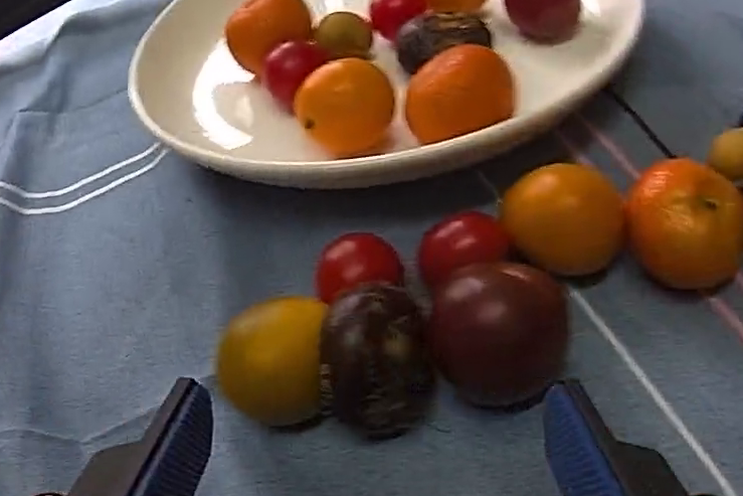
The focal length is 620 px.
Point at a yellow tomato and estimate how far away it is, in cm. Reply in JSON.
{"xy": [272, 359], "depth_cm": 16.6}
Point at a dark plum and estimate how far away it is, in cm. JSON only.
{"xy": [499, 331], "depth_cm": 15.7}
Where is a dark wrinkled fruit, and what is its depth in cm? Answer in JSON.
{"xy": [381, 346], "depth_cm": 16.0}
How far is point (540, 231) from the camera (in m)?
0.187
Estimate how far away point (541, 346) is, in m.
0.159
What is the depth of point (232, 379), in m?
0.169
